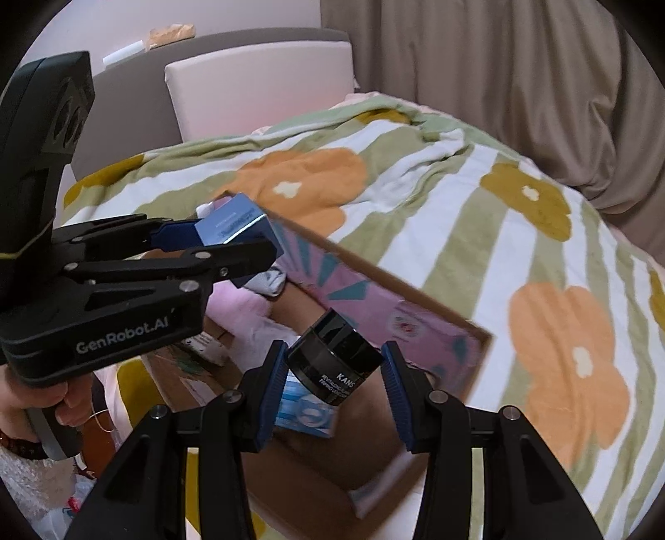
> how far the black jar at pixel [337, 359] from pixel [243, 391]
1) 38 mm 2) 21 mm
1
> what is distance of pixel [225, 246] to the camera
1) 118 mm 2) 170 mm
1
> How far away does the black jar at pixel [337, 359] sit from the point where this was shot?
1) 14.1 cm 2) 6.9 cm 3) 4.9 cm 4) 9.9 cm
4
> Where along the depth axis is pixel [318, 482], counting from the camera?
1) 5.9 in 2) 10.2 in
1
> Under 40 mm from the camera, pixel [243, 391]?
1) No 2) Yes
1
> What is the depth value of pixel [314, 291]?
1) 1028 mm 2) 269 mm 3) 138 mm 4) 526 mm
2
